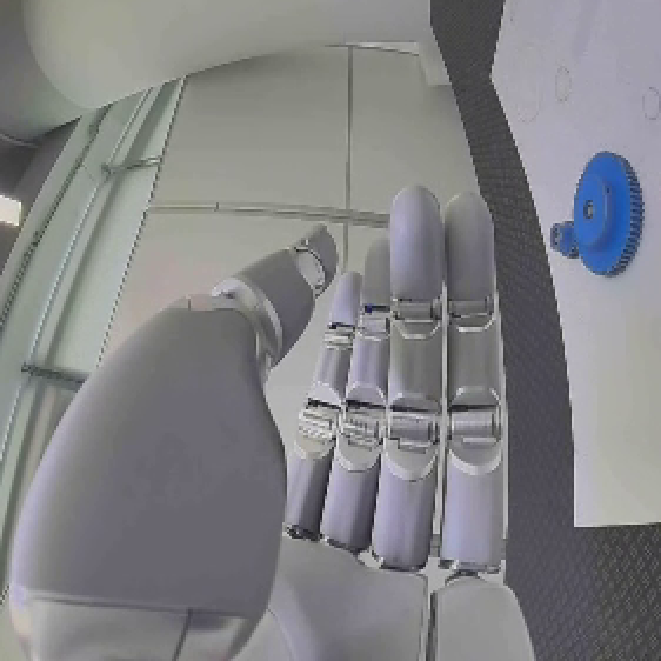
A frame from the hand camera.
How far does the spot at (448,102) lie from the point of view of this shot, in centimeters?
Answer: The camera is 136.8 centimeters from the spot at (448,102).
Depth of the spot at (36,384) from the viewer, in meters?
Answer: It's 1.014 meters away.
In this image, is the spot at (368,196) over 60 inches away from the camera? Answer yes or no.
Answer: no
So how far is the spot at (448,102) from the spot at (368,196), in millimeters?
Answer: They're about 662 millimeters apart.
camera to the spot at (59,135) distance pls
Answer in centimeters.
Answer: 123.0 centimeters or so.
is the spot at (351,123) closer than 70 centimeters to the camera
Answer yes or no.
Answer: no
